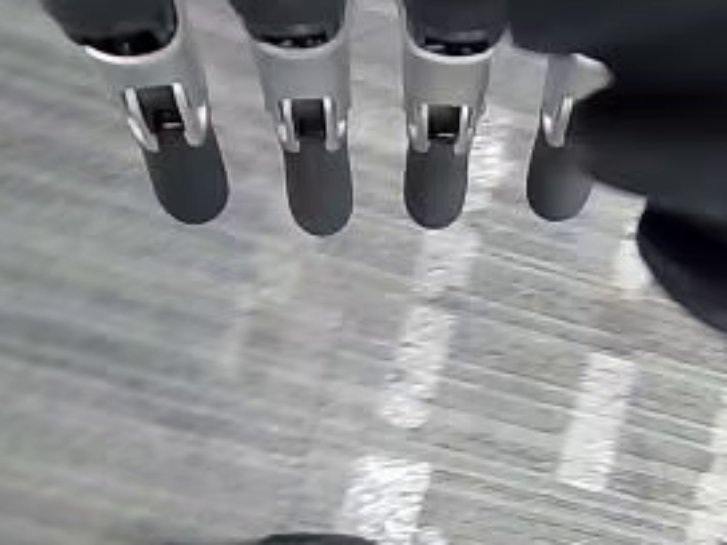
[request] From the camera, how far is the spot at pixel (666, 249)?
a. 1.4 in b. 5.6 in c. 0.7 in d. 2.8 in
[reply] d
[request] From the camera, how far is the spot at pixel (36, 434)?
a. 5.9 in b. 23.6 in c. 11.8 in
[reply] b
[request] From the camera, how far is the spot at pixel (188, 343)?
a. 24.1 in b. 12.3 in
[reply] a
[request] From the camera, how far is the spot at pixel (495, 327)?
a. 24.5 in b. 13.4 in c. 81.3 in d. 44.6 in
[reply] a
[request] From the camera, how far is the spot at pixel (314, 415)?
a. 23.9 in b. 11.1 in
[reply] a
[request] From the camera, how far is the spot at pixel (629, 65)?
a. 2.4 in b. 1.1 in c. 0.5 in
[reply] a
